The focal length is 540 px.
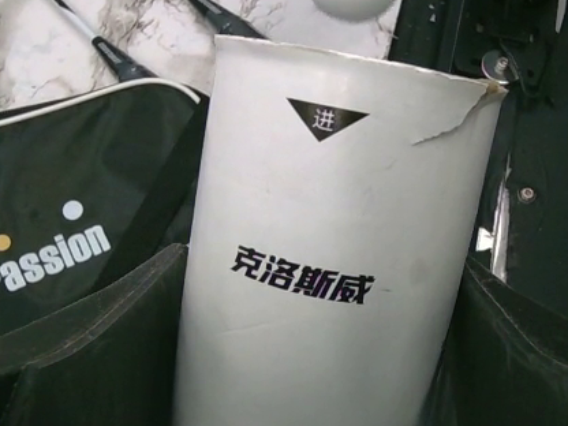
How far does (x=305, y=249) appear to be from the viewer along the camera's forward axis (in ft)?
0.305

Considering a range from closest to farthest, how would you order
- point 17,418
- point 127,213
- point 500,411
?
1. point 17,418
2. point 500,411
3. point 127,213

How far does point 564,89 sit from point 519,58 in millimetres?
39

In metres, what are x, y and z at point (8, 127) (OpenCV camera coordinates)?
(-0.152, -0.048, 0.312)

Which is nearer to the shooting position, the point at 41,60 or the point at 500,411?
the point at 500,411

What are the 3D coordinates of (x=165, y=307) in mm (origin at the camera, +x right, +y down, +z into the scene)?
(-27, 22, 130)

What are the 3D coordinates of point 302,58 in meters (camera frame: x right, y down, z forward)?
(0.003, -0.026, 0.089)

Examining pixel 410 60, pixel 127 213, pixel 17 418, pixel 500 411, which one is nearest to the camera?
pixel 17 418

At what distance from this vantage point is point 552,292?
316 mm

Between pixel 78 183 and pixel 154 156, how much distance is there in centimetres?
4.5

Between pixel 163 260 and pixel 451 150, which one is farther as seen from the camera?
pixel 163 260

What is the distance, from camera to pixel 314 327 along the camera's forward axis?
9.5 cm

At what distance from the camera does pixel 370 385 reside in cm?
9.8

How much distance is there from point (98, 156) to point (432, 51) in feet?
0.799

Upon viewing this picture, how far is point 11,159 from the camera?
1.017ft

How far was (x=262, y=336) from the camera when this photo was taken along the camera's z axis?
97 mm

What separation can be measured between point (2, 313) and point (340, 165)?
27.4 cm

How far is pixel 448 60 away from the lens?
0.382 m

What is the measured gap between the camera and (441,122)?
89 millimetres

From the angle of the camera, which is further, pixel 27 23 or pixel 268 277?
pixel 27 23

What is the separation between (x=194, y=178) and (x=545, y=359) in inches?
9.93

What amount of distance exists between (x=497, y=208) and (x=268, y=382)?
0.281 meters

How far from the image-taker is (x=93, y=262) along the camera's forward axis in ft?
1.008
